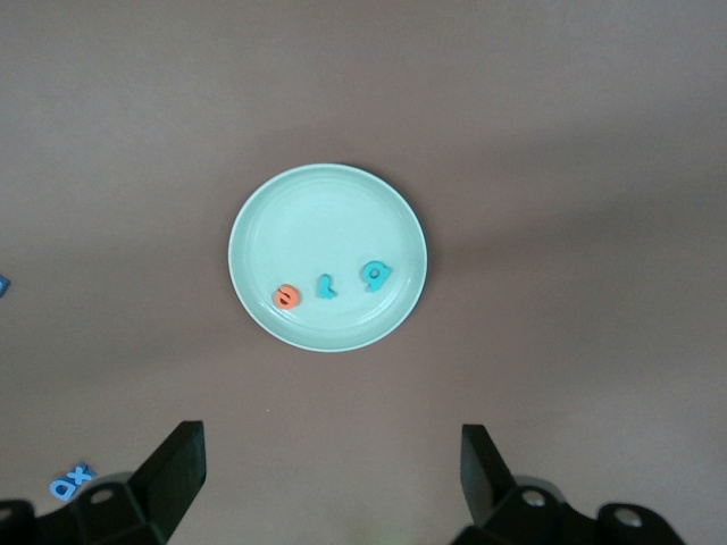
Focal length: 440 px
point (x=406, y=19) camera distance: 15 inches
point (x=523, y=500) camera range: 4 inches
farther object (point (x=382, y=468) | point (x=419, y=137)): point (x=382, y=468)
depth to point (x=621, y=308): 19 inches
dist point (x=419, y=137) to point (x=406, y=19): 4 inches
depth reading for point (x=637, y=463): 22 inches
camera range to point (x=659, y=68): 16 inches
